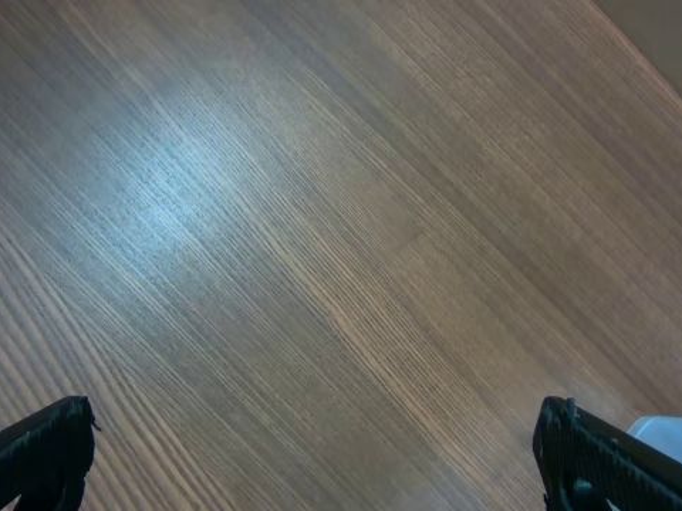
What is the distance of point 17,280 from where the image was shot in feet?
0.920

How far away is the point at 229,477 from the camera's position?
0.286m

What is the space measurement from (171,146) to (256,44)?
10.5cm

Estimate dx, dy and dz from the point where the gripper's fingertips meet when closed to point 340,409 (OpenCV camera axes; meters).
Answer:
(0.005, 0.070, 0.215)

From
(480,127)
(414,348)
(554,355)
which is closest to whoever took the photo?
(414,348)

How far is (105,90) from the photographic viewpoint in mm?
316

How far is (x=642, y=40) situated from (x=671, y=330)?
25.5cm

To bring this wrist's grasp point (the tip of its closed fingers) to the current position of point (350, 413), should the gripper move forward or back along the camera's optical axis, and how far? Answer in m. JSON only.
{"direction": "forward", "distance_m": 0.216}

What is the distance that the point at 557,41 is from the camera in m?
0.413

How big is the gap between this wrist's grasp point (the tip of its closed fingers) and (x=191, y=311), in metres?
0.226

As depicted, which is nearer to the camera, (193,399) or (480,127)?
(193,399)

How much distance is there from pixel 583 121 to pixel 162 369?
0.388 metres

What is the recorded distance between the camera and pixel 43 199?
0.962ft

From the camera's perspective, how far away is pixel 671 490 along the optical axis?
0.063 meters

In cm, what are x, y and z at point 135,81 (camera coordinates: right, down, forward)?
(-14.7, -12.5, 32.2)

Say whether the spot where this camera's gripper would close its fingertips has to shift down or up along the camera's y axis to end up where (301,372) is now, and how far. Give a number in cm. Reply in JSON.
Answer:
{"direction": "down", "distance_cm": 4.5}

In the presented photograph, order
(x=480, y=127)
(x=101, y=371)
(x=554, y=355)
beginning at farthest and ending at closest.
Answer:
(x=480, y=127), (x=554, y=355), (x=101, y=371)

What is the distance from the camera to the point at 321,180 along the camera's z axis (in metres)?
0.339

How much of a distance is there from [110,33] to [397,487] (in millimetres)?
378

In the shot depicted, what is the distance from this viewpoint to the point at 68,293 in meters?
0.286

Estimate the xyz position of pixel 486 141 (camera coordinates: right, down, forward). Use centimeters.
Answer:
(11.7, -9.2, 37.6)

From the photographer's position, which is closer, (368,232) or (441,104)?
(368,232)

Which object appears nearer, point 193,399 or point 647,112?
point 193,399

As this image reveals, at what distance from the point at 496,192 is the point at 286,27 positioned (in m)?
0.209

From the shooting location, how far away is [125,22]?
0.329m

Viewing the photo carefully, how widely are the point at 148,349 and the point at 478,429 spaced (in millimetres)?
232

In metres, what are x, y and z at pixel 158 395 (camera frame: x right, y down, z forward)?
(-0.116, 0.089, 0.286)
